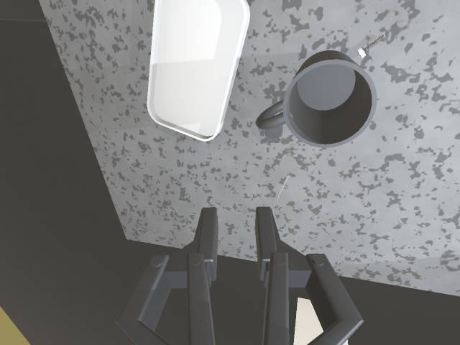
Question: Left of the end effector or right of it, where's the mug @ (325, 101)?
Answer: Right.

Question: How far should the end effector advance along its axis to be level with the plug @ (274, 134) (inches)?
Answer: Approximately 7.4 inches.

Question: Fingertips: closer than 20 inches to the tray @ (195, 63)? Write 1 for yes and 0 for no.
Answer: 1

